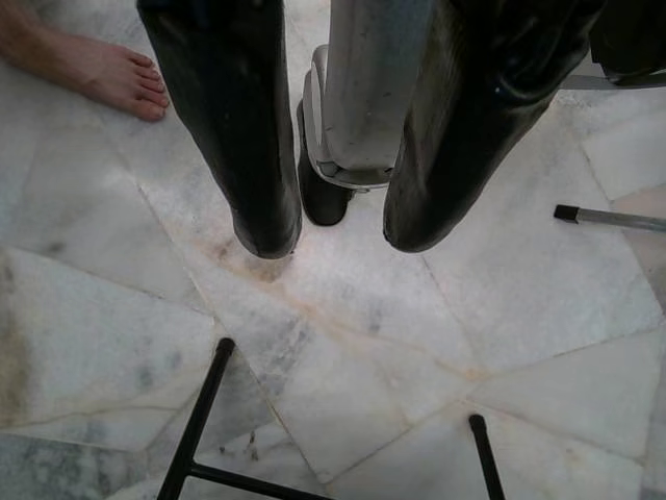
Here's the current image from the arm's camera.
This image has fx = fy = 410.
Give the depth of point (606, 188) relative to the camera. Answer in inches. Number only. 25.6
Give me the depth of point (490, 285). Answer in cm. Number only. 63.7
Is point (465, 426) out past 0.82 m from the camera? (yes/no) No
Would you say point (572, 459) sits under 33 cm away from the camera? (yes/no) No
